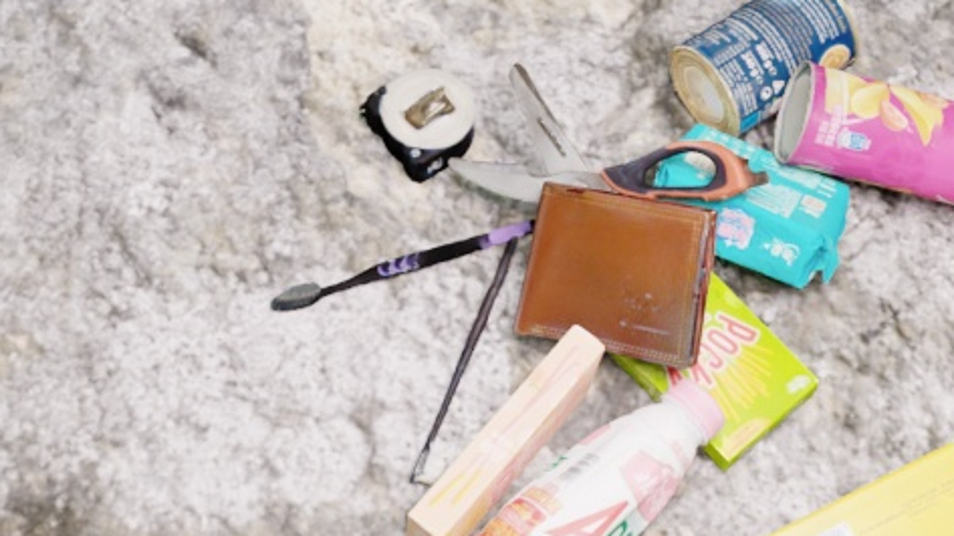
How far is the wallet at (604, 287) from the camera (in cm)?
114.3
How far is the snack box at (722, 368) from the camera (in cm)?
119.5
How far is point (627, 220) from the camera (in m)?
1.162
